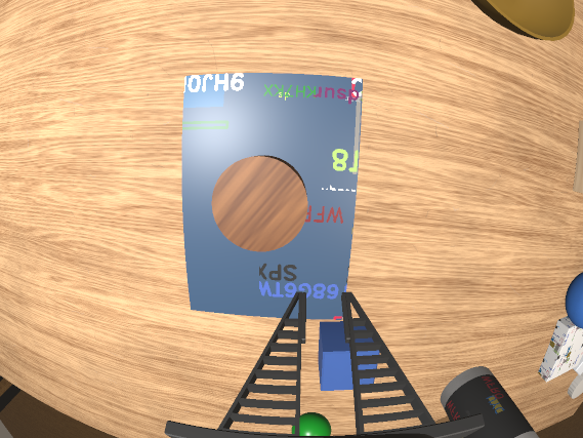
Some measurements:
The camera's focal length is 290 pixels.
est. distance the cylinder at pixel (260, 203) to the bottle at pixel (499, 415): 28 centimeters
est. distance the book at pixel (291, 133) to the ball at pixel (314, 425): 26 centimeters
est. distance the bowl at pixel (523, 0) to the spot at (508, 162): 16 centimeters
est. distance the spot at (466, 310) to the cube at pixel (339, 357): 13 centimeters
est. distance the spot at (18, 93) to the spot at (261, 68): 26 centimeters
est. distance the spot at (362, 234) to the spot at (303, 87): 11 centimeters
